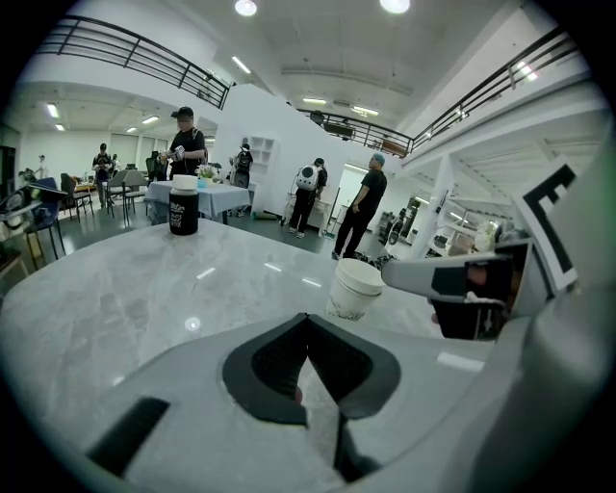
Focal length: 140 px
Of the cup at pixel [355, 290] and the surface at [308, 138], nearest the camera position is the cup at pixel [355, 290].
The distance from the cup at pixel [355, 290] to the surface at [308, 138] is 385 cm.
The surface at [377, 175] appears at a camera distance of 175 cm.
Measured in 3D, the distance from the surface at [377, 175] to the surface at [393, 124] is 731 cm.
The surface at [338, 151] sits 313 cm from the camera.
